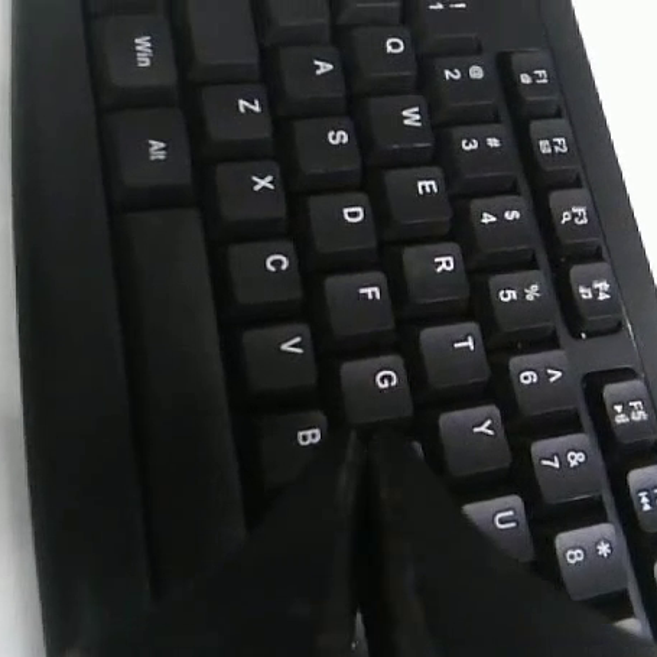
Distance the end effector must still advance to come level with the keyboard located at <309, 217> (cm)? 5.6 centimetres.
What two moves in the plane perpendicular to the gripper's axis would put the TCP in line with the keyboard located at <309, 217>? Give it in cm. Left by 1.1 centimetres; up by 3.9 centimetres.
